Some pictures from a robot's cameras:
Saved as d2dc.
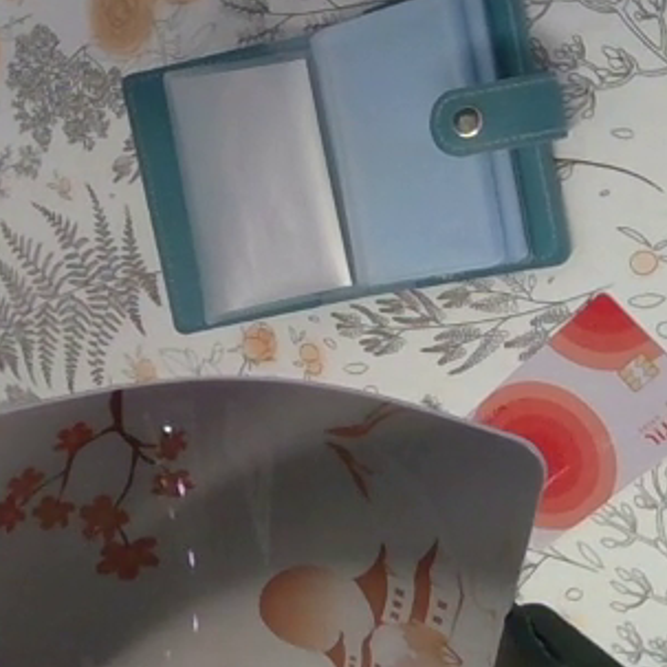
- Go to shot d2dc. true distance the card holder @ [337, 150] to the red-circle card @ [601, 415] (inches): 5.2
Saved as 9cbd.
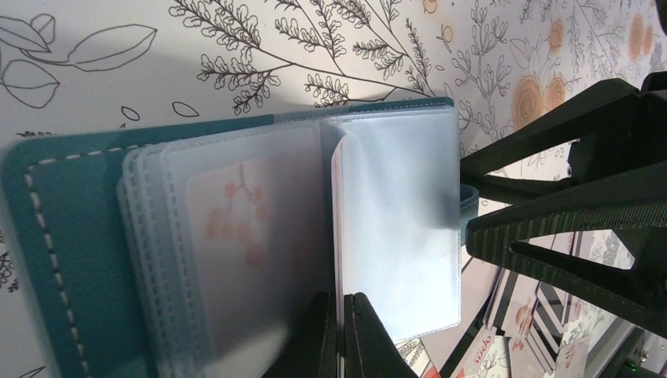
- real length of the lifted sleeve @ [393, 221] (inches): 3.6
